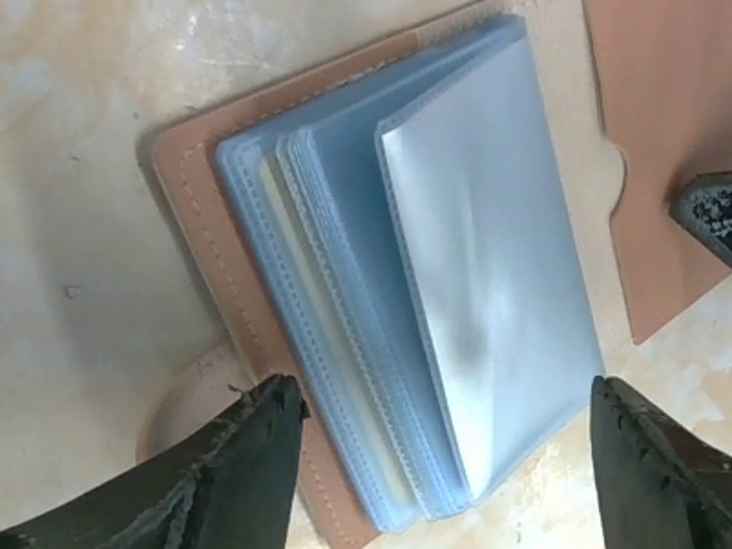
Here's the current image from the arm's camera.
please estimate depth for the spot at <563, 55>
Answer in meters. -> Around 0.185 meters
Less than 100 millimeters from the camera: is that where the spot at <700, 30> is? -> Nope
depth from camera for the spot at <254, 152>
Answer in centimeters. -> Around 14.1 centimeters
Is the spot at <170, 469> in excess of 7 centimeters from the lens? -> Yep
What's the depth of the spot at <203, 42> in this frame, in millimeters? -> Around 145 millimeters
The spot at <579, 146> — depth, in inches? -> Around 7.6 inches
